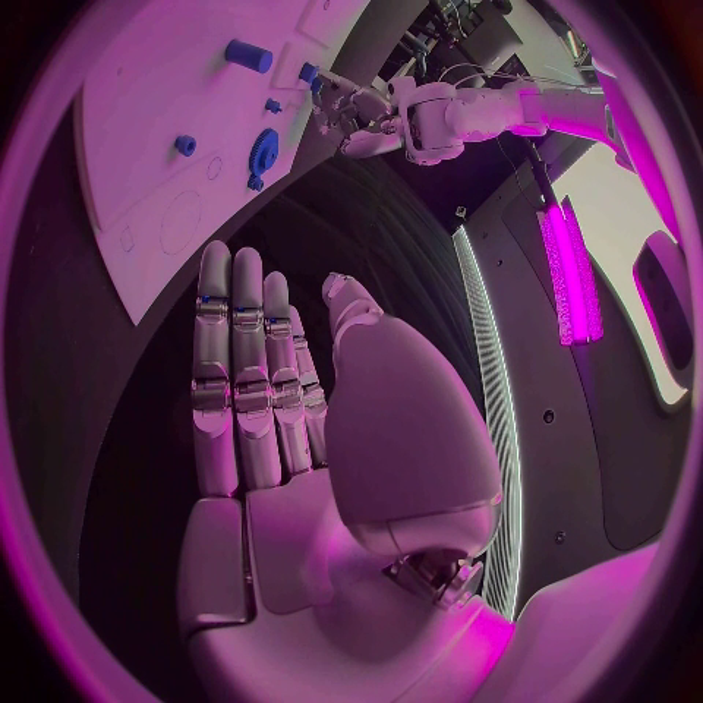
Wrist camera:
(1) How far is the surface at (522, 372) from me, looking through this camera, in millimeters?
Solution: 1163 mm
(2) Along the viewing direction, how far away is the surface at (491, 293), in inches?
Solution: 66.3 in
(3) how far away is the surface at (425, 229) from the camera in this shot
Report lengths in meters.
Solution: 1.835 m
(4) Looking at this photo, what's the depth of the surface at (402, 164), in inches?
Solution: 82.6 in
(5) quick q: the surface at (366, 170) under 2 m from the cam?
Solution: yes
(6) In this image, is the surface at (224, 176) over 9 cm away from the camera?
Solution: yes
